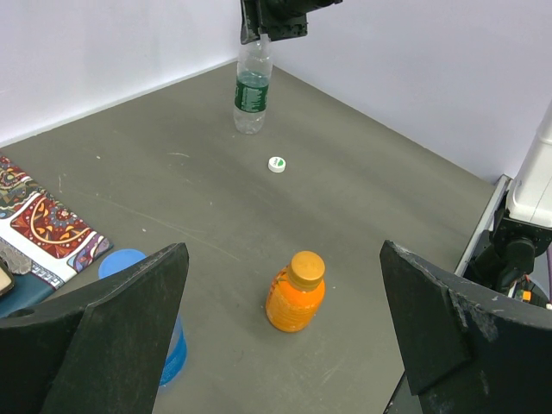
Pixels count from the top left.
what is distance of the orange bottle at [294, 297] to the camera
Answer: The orange bottle at [294, 297] sits about 0.378 m away.
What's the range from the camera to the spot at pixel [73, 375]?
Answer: About 0.071 m.
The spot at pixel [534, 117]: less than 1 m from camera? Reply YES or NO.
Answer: YES.
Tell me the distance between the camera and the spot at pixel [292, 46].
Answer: Looks like 0.908 m.
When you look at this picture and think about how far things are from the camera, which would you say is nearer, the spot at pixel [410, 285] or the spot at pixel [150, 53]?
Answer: The spot at pixel [410, 285] is closest.
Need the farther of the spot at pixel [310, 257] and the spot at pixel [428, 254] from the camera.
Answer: I'd go with the spot at pixel [428, 254].
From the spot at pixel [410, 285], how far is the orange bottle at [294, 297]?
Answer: Best guess: 0.276 m.
